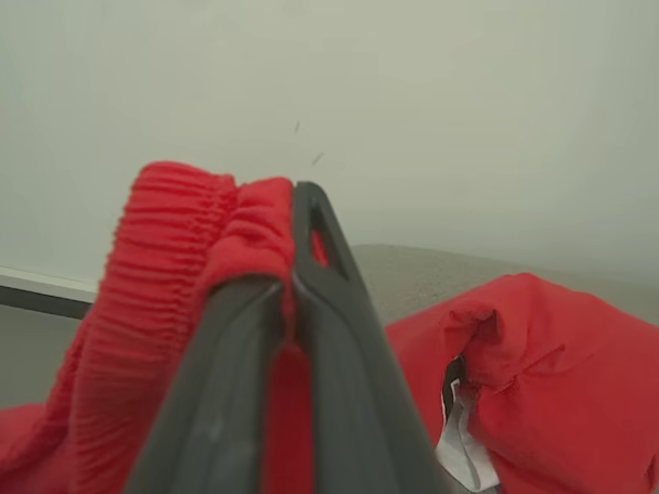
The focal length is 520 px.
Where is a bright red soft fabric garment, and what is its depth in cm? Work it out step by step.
Position in the image: (572, 367)
Edges: (494, 467), (577, 293)
Apparent size = √((577 − 494)² + (467 − 293)²) = 193 px
Physical size ≈ 12.0 cm
Depth = focal length × physical size / apparent size = 520 × 12.0 / 193 = 32.3 cm
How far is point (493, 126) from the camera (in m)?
0.600
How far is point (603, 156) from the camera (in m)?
0.604
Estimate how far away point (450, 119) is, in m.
0.600
